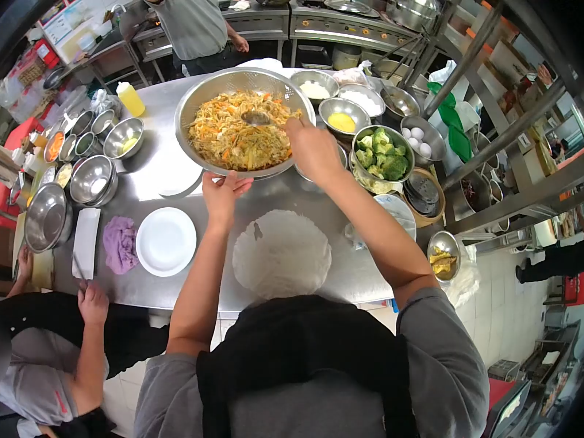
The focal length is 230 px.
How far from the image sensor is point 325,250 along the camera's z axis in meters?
0.581

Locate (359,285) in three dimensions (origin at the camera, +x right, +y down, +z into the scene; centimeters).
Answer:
(18.1, 17.4, 56.1)

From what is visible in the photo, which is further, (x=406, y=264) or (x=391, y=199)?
(x=391, y=199)

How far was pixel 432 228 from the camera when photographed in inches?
24.98

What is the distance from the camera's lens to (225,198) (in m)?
0.392

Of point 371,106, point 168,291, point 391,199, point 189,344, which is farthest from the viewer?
point 371,106

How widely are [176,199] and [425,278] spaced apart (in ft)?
2.094

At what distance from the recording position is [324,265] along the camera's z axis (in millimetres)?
567

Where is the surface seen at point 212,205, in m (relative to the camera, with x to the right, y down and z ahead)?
(-0.143, -0.024, 0.388)

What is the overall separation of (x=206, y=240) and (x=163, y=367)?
22.1 centimetres

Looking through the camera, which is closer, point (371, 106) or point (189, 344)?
point (189, 344)

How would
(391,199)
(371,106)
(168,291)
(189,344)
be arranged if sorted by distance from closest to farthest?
(189,344), (168,291), (391,199), (371,106)

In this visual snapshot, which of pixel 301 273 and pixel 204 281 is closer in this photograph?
pixel 204 281

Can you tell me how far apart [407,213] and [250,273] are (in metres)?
0.447

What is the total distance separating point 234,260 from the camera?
21.76 inches

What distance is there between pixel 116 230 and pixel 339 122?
0.753 m

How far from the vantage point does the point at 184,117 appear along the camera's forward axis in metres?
0.469

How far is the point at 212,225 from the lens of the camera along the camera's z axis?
0.372m

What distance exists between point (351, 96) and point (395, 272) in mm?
637

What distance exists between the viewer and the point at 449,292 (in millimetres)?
688

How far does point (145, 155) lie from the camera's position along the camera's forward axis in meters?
0.612

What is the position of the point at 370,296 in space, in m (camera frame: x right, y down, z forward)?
(0.217, 0.207, 0.558)

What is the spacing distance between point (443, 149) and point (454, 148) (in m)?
0.045
